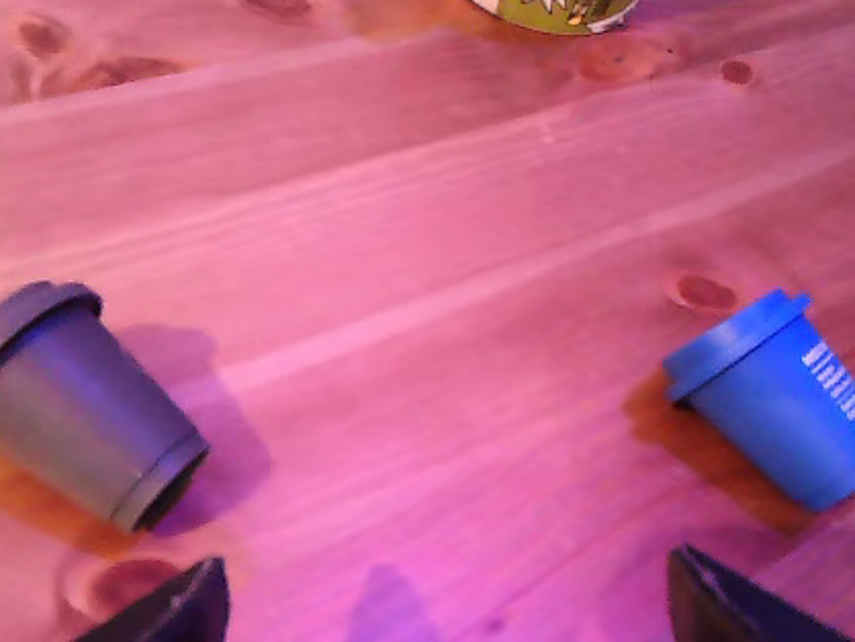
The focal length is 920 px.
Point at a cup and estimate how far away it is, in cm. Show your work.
Location: (761, 377)
Edge pixels: (722, 322), (836, 503)
Size in the image = √((836 - 722)² + (503 - 322)²) = 214 px
Physical size ≈ 4.5 cm
Depth = focal length × physical size / size in the image = 920 × 4.5 / 214 = 19.3 cm
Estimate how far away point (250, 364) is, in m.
0.202
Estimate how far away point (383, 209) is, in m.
0.237
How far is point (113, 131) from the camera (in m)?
0.233
